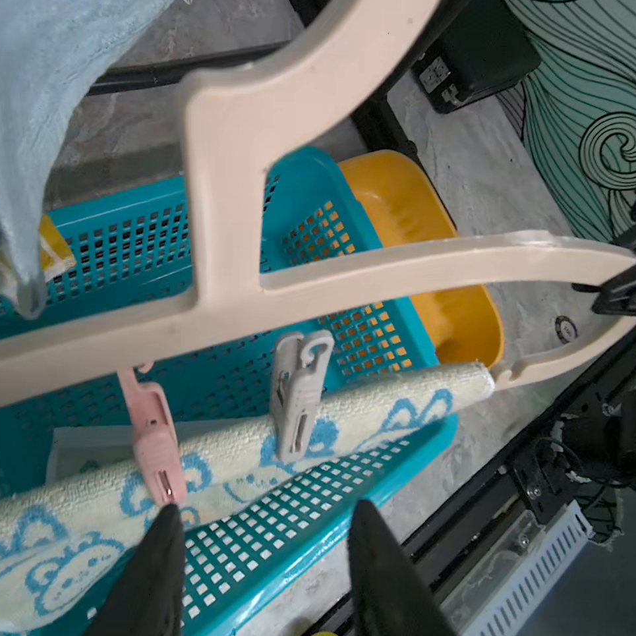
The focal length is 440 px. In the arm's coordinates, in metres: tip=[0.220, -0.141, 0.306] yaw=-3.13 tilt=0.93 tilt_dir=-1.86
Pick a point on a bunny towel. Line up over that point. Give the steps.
Bunny towel: pixel (26, 546)
Where the gripper would land: (127, 478)
Error right in the picture ~ -0.053 m
Error up in the picture ~ -0.017 m
Picture right, in the arm's axes = (cos(yaw), sin(yaw)) = (cos(-3.13), sin(-3.13)) = (-1.000, -0.012)
Picture up, in the arm's axes = (-sin(yaw), cos(yaw)) = (0.012, -1.000)
Move = error right * picture right + error up * picture up = -0.053 * (-1.000, -0.012) + (-0.017) * (0.012, -1.000) = (0.053, 0.018) m
New position = tip + move = (0.220, -0.141) + (0.053, 0.018) = (0.273, -0.123) m
Distance to move = sqrt(0.053**2 + 0.018**2) = 0.056 m
Lined up already (within 0.02 m)? 0.056 >= 0.02, so no
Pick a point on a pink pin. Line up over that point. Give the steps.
Pink pin: pixel (153, 437)
Where the gripper would land: (127, 478)
Error right in the picture ~ -0.015 m, ignoring height (the point only appears right of the landing spot because of the viewpoint)
Error up in the picture ~ 0.018 m
Picture right, in the arm's axes = (cos(yaw), sin(yaw)) = (cos(-3.13), sin(-3.13)) = (-1.000, -0.012)
Picture up, in the arm's axes = (-sin(yaw), cos(yaw)) = (0.012, -1.000)
Move = error right * picture right + error up * picture up = -0.015 * (-1.000, -0.012) + 0.018 * (0.012, -1.000) = (0.015, -0.018) m
New position = tip + move = (0.220, -0.141) + (0.015, -0.018) = (0.235, -0.159) m
Distance to move = sqrt(0.015**2 + (-0.018)**2) = 0.023 m
Lined up already (within 0.02 m)? 0.023 >= 0.02, so no
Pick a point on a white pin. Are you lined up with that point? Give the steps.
White pin: pixel (296, 395)
Where the gripper would land: (127, 478)
Error right in the picture ~ 0.036 m
Error up in the picture ~ 0.033 m
Picture right, in the arm's axes = (cos(yaw), sin(yaw)) = (cos(-3.13), sin(-3.13)) = (-1.000, -0.012)
Picture up, in the arm's axes = (-sin(yaw), cos(yaw)) = (0.012, -1.000)
Move = error right * picture right + error up * picture up = 0.036 * (-1.000, -0.012) + 0.033 * (0.012, -1.000) = (-0.036, -0.033) m
New position = tip + move = (0.220, -0.141) + (-0.036, -0.033) = (0.184, -0.174) m
Distance to move = sqrt((-0.036)**2 + (-0.033)**2) = 0.049 m
Lined up (within 0.02 m)? 0.049 >= 0.02, so no
